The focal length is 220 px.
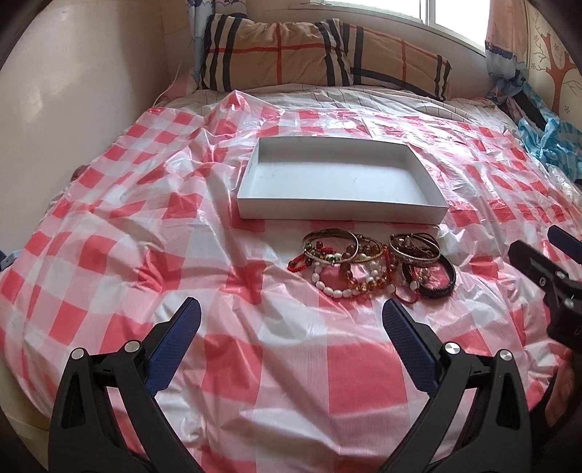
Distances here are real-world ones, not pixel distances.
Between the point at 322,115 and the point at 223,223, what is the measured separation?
1.590ft

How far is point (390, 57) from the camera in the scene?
2.242 ft

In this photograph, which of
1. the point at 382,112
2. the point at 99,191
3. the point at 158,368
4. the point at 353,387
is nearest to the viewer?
the point at 158,368

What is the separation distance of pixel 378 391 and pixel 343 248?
0.548ft

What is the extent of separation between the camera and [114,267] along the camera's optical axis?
21.9cm

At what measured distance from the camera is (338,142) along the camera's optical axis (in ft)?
1.24

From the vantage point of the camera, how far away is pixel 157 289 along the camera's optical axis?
8.66 inches

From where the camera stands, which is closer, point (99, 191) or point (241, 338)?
point (241, 338)

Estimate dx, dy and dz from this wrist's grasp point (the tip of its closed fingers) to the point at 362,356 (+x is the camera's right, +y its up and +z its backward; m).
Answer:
(0.056, -0.057, -0.018)

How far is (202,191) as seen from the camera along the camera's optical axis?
0.32 m

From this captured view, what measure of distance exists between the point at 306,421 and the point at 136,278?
0.762 ft

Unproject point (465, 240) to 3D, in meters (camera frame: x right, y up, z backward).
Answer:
(0.257, -0.005, -0.254)

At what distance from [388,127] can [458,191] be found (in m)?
0.30

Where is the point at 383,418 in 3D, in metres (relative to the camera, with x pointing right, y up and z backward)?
(0.065, -0.126, -0.107)

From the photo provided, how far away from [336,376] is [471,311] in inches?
6.71

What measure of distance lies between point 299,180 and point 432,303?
260 mm

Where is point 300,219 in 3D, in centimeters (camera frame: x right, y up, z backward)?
(1.4, 2.2, -29.0)

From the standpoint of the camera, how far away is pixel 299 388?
13.7 cm

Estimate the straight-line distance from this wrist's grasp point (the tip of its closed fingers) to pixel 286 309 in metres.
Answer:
0.07

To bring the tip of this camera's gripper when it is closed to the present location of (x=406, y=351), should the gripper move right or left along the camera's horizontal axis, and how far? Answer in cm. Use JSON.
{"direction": "right", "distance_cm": 5.2}

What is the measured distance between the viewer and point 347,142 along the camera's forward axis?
1.227 ft

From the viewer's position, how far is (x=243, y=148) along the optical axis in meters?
0.46

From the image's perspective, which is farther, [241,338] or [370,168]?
[370,168]

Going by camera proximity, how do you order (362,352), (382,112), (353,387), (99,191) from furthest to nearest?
(382,112) → (99,191) → (362,352) → (353,387)

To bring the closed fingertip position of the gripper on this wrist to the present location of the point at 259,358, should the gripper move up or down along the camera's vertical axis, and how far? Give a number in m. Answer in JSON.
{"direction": "down", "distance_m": 0.063}

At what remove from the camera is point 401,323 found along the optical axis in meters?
0.09

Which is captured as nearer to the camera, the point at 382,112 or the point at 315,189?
the point at 315,189
